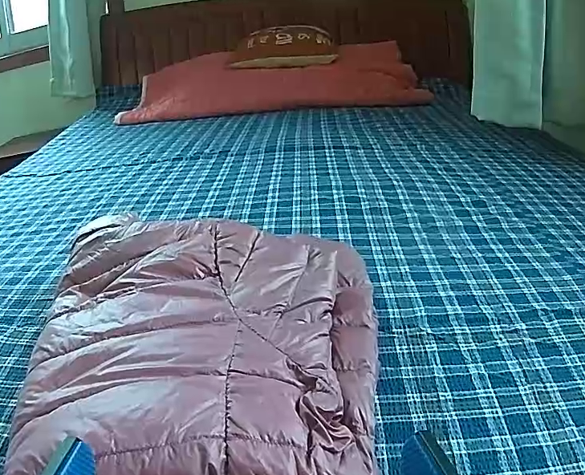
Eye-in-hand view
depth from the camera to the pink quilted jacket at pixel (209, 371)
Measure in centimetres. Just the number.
28.7
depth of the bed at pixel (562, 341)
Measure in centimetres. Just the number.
41.7
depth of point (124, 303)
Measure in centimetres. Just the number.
35.6
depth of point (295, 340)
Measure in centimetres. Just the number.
32.6
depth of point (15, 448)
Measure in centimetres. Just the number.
23.2
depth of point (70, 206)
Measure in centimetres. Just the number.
82.4
